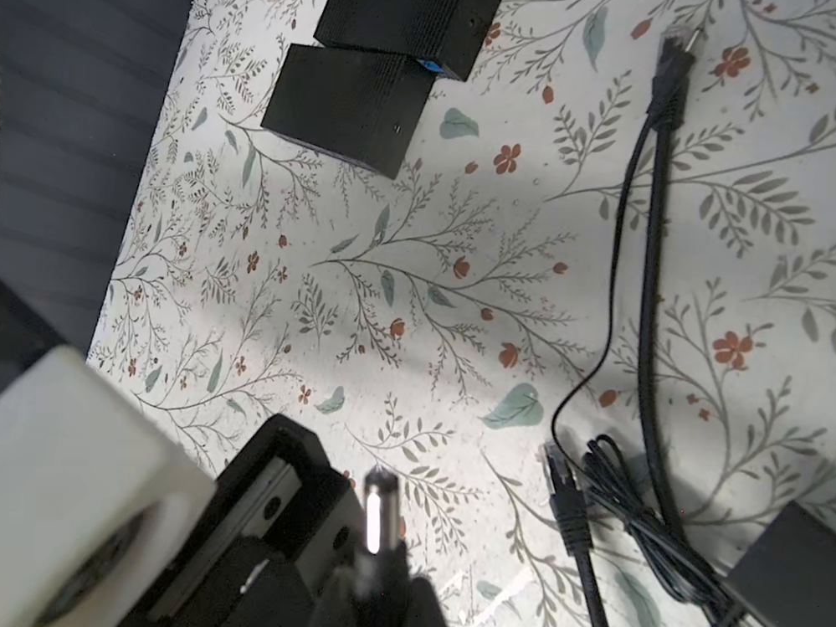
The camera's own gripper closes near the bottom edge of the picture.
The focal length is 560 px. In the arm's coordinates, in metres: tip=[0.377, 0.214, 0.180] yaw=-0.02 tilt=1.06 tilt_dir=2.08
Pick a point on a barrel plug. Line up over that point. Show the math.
Barrel plug: at (378, 505)
Spot straight below the gripper: (375, 607)
Gap right in the image ≈ 0.012 m
Gap up in the image ≈ 0.014 m
Image right, in the arm's axes = (cos(yaw), sin(yaw)) = (cos(-0.02), sin(-0.02)) = (1.000, -0.020)
Image up, in the arm's axes = (-sin(yaw), cos(yaw)) = (0.020, 1.000)
Move = gap right × image right + gap up × image up = 0.012 × (1.000, -0.020) + 0.014 × (0.020, 1.000) = (0.012, 0.014) m
Goal = tip + move = (0.377, 0.214) + (0.012, 0.014) = (0.389, 0.228) m
Length of the move = √(0.012² + 0.014²) = 0.018 m
Already lined up (within 0.02 m)? 0.018 < 0.02, so yes
